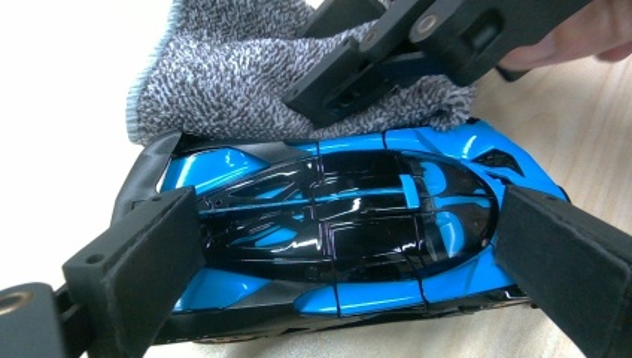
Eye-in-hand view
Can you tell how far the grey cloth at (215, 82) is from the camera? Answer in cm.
11.0 cm

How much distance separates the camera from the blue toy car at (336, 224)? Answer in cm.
9.5 cm

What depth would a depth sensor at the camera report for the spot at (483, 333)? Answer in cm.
10.8 cm

